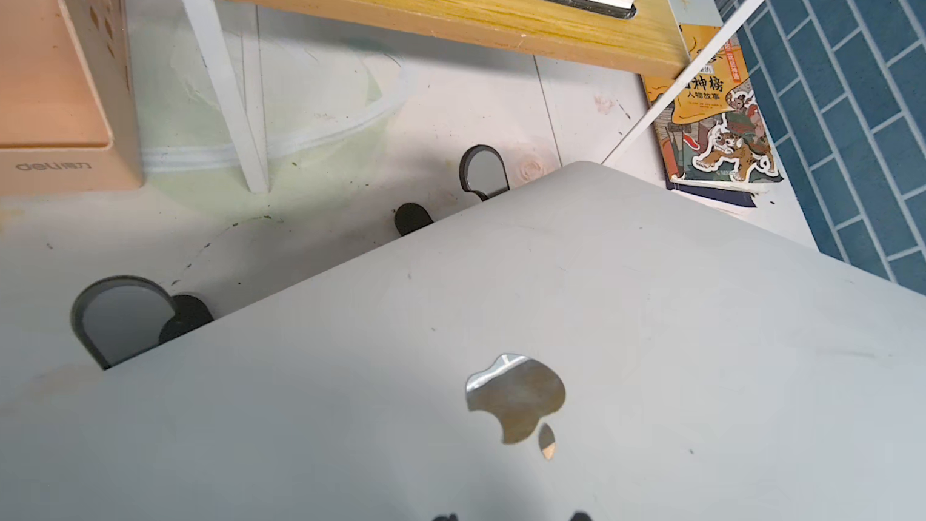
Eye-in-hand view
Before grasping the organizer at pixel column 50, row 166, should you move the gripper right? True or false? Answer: False.
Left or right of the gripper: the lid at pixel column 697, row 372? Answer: Right.
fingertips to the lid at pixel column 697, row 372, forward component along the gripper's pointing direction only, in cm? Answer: 6.5 centimeters.
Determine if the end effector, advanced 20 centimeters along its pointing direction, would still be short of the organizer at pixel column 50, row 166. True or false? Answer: False.
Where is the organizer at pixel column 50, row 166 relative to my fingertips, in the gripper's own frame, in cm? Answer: Left: 26.1 centimeters / up: 4.2 centimeters / forward: 17.3 centimeters.
